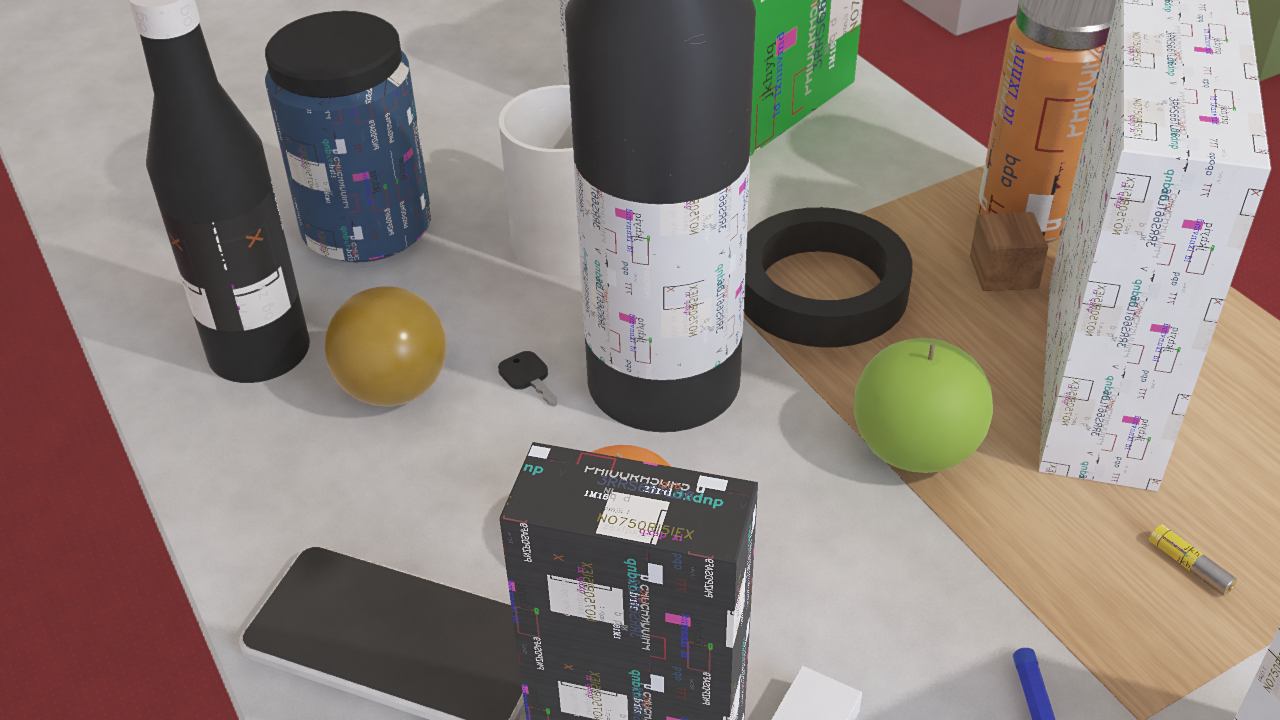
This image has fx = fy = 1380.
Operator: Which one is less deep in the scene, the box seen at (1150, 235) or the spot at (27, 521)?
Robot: the box seen at (1150, 235)
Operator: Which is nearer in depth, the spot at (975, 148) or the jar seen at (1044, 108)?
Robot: the jar seen at (1044, 108)
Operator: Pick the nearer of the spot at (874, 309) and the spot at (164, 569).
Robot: the spot at (874, 309)
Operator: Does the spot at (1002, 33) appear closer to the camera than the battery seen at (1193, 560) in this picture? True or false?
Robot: false
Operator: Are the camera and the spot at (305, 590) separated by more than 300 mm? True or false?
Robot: true
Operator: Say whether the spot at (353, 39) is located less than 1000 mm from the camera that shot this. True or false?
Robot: true
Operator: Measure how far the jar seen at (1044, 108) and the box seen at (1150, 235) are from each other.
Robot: 207 mm
